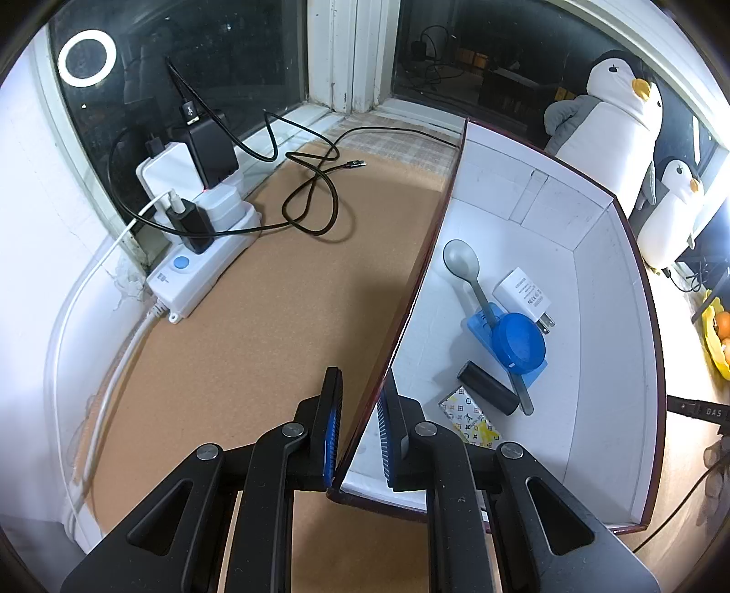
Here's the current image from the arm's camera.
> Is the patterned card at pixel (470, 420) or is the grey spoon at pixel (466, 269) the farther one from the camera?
grey spoon
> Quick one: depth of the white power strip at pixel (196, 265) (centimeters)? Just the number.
20.6
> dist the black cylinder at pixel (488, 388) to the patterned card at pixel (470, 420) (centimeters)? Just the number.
2.6
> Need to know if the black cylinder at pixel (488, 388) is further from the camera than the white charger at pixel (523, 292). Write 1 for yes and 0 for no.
0
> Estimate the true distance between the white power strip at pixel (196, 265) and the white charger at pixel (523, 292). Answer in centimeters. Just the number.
27.7
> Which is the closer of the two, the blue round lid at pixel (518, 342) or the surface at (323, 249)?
blue round lid at pixel (518, 342)
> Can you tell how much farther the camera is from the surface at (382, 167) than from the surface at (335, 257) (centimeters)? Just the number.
7.8
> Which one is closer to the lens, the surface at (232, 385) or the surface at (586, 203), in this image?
surface at (232, 385)
